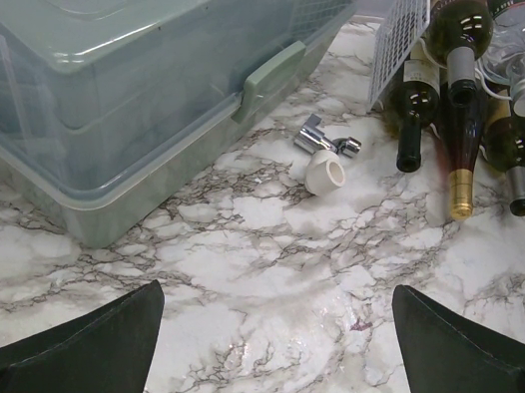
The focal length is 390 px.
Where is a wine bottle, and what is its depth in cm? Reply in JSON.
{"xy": [412, 102], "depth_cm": 50.9}
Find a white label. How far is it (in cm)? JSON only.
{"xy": [418, 70], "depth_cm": 51.9}
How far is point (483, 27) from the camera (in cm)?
43.7
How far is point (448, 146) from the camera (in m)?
0.550
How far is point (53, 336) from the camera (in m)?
0.093
